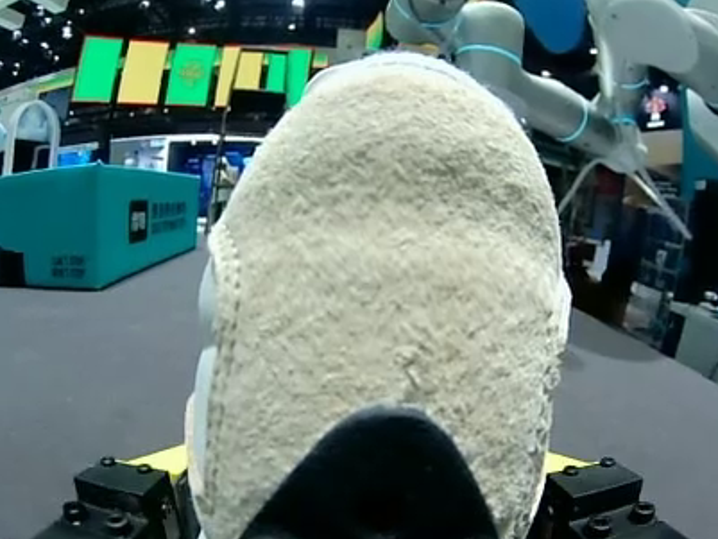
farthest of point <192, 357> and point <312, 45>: Point <312, 45>
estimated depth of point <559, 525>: 5.6 cm
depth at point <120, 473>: 6.1 cm
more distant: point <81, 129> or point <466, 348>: Point <81, 129>
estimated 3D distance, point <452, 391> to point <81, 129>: 666.0 cm
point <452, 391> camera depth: 5.3 cm
